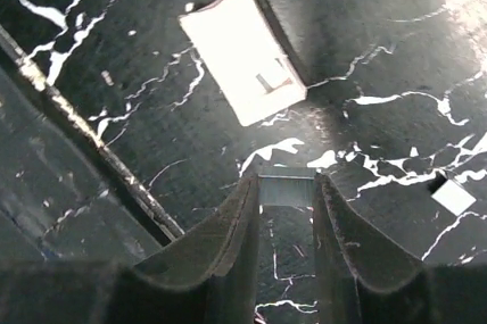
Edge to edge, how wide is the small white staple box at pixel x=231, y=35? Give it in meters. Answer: 0.030 m.
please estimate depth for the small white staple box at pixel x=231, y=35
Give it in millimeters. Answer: 181 mm.
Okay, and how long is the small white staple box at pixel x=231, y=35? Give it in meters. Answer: 0.051 m.
